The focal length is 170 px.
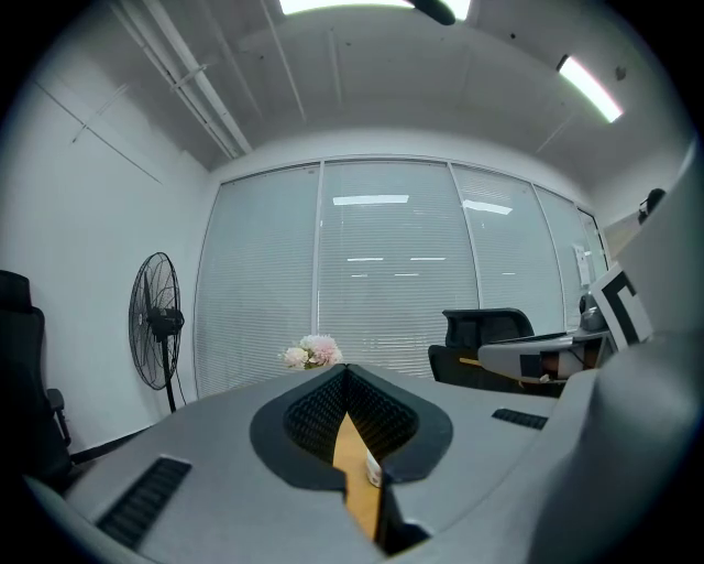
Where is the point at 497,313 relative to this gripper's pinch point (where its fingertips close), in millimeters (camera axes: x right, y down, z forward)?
(426, 40, 287)

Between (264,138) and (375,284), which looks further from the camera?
(264,138)

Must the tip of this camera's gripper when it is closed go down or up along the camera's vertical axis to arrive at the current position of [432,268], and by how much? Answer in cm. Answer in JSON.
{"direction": "up", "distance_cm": 14.6}

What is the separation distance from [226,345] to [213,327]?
0.606ft

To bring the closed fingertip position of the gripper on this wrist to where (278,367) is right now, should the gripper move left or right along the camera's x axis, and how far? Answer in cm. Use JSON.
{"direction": "left", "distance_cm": 49.8}

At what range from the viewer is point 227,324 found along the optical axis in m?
1.071

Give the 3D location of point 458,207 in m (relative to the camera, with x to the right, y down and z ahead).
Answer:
(0.837, -0.586, 1.116)

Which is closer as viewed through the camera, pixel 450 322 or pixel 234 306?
pixel 450 322

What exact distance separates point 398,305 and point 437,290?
0.282m

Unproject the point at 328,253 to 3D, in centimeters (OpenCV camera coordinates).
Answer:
(-15.9, -19.0, 110.6)

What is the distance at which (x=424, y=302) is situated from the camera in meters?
1.012

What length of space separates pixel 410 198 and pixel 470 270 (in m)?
0.684

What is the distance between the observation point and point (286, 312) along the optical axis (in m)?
1.057

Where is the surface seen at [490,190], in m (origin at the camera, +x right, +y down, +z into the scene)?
(1.250, -0.834, 1.132)

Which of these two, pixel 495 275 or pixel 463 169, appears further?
pixel 463 169

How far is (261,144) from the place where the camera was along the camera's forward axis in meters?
1.368

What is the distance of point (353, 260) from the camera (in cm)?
108.8

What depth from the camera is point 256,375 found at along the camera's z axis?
993mm

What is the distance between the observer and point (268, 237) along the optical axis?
1163 millimetres

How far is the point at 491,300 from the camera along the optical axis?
0.983 meters

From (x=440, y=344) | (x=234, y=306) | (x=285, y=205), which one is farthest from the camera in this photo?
(x=285, y=205)

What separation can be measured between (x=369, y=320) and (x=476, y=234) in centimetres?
104.2

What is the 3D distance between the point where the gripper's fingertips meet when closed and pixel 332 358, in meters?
0.307

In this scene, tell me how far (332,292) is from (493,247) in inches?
49.76

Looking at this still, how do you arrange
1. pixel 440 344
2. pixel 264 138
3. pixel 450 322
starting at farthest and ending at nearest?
1. pixel 264 138
2. pixel 440 344
3. pixel 450 322

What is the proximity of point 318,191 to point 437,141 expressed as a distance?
4.223 ft

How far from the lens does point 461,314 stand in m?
0.497
